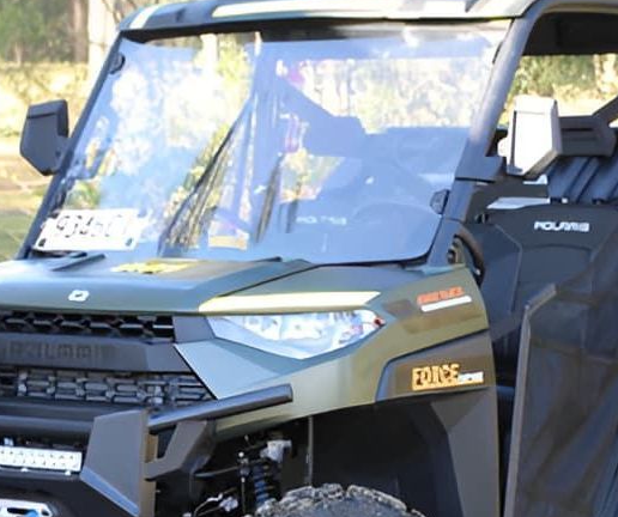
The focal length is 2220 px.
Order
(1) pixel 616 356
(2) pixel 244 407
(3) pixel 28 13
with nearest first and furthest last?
(2) pixel 244 407, (1) pixel 616 356, (3) pixel 28 13

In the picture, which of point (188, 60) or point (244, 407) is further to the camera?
point (188, 60)

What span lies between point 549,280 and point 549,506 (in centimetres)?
81

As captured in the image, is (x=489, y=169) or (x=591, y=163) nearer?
(x=489, y=169)

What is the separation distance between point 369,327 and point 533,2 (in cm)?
129

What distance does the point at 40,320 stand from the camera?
6.74m

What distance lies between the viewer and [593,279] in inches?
293

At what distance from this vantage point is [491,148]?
701cm

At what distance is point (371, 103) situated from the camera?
23.5ft

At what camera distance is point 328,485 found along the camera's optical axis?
655 cm

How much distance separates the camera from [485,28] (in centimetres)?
711

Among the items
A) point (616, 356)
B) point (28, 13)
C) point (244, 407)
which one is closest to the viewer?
point (244, 407)

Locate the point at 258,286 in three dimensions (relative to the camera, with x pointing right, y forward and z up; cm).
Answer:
(-15, 652, -8)

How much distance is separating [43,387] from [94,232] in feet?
2.49

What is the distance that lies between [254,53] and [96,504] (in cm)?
184

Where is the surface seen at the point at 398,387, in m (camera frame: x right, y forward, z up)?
(0.26, 6.54, -0.38)

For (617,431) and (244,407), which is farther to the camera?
(617,431)

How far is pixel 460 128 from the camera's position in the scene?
7.02m

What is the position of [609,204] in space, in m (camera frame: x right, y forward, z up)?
(1.09, 8.05, 0.20)

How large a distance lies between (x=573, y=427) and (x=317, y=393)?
1341mm

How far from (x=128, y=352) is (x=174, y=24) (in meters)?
1.55

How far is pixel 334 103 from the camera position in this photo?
285 inches

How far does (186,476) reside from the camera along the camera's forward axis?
6399 mm
